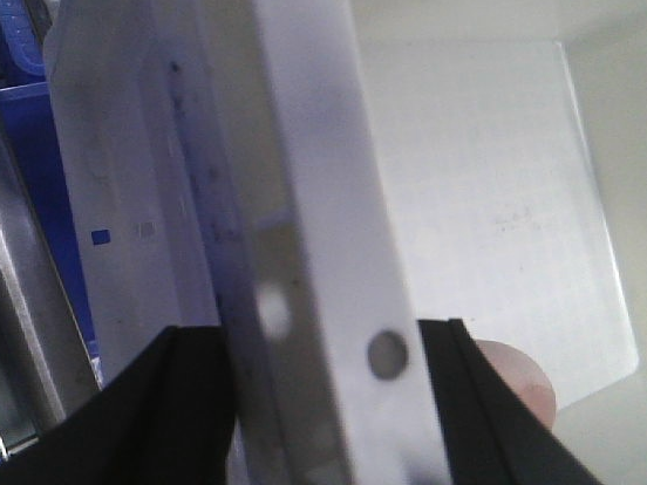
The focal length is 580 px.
In this photo, of the surface at [413, 49] and the surface at [29, 274], the more distant one is the surface at [413, 49].
The camera sees the surface at [149, 386] at a depth of 0.090 m.
From the surface at [295, 203] to the surface at [601, 248] it is 0.398 m.
